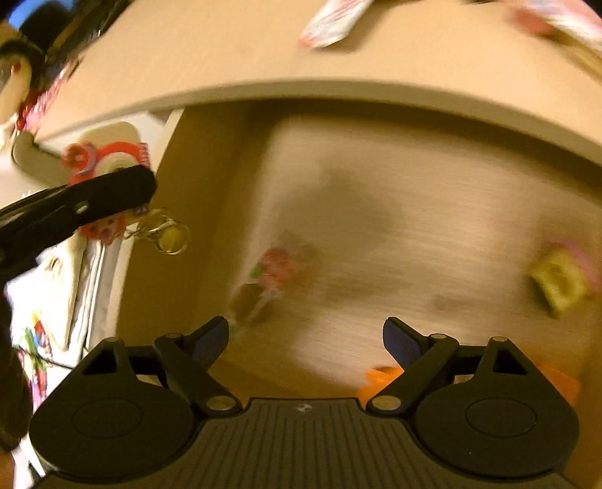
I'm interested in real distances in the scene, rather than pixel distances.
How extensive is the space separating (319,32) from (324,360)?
225 mm

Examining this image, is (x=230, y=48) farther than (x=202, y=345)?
Yes

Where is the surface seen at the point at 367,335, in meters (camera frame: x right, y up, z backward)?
(0.048, -0.066, -0.210)

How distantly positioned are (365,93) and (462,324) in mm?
173

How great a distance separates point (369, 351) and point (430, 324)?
52 mm

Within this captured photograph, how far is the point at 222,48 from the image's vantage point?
151 millimetres

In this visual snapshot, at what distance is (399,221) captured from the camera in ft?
0.698

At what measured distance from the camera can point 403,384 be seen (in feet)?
0.203

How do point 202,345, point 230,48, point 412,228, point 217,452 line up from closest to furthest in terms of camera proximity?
1. point 217,452
2. point 202,345
3. point 230,48
4. point 412,228

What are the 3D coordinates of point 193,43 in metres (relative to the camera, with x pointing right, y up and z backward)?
(-0.091, 0.168, -0.167)

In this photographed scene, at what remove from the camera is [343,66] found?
11.4cm

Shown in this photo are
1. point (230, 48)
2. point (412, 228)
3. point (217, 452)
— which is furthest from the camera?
point (412, 228)

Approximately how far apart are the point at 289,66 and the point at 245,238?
16.2cm

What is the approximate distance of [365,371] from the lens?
8.10 inches

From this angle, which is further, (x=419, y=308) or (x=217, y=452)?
(x=419, y=308)

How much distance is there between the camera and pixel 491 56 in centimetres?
9.0

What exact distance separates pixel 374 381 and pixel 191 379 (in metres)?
0.167

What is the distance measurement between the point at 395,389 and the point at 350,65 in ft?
0.440

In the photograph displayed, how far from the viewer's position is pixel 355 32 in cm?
11.5

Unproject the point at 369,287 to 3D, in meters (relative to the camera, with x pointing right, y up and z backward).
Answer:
(0.049, -0.028, -0.214)

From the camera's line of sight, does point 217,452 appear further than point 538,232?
No

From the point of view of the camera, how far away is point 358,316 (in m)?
0.215

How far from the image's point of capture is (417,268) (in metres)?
0.204
